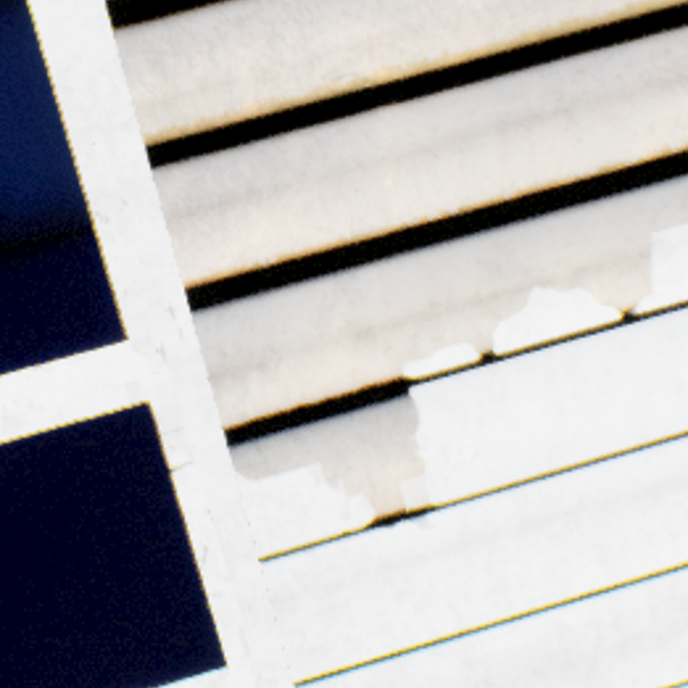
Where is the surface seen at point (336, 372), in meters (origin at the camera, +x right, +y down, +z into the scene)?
(-0.02, 0.03, 1.39)

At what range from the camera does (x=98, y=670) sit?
3.45 metres

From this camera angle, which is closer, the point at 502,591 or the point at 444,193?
the point at 444,193

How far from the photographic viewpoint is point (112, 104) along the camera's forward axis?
3.75ft

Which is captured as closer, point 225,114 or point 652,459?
point 225,114

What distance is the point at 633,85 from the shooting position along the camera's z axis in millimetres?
1333

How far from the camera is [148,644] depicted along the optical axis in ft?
11.6

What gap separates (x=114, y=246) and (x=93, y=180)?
105 mm

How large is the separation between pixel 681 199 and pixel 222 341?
0.77 meters

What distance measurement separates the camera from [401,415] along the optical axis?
144 centimetres

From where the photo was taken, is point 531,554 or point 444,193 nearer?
point 444,193

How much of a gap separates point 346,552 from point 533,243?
0.60m

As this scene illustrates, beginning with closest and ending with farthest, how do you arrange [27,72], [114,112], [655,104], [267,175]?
[114,112]
[267,175]
[655,104]
[27,72]

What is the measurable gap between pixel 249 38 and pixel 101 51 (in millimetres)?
216

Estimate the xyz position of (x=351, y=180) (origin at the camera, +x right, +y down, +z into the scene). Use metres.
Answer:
(0.01, -0.26, 1.28)

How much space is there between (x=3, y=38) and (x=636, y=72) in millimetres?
10318

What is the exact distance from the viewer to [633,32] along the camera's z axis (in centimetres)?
130

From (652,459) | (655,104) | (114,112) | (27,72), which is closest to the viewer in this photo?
(114,112)

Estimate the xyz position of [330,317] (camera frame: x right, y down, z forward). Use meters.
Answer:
(-0.03, -0.05, 1.36)

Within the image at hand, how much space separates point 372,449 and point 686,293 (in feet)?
1.89

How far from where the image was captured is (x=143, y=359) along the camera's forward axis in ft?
4.27

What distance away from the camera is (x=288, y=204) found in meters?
1.27

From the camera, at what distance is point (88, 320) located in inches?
286
